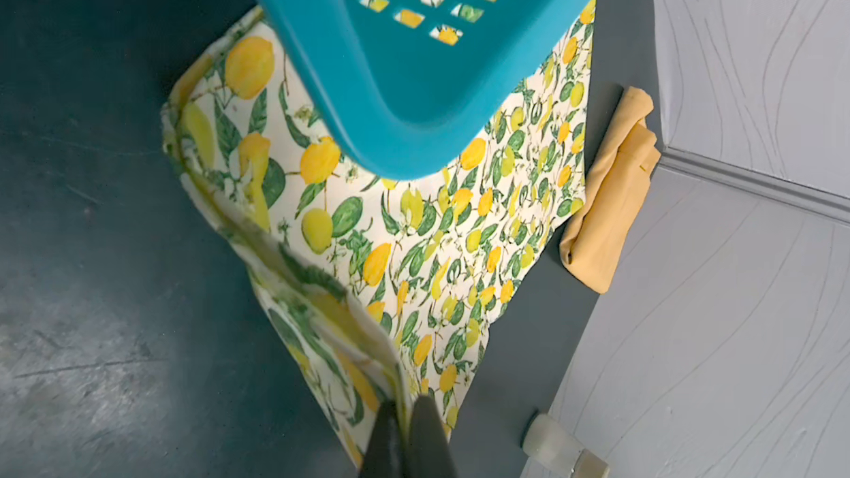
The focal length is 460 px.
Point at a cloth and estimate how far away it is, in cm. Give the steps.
Pixel: (592, 242)
Endpoints: (579, 278), (650, 98)
Apparent size = √((650 - 579)² + (278 - 98)²) = 193 px
Physical size ≈ 21.7 cm
Depth = focal length × physical size / apparent size = 460 × 21.7 / 193 = 51.7 cm
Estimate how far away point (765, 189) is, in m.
0.74
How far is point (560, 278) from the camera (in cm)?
57.9
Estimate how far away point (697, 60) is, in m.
0.61
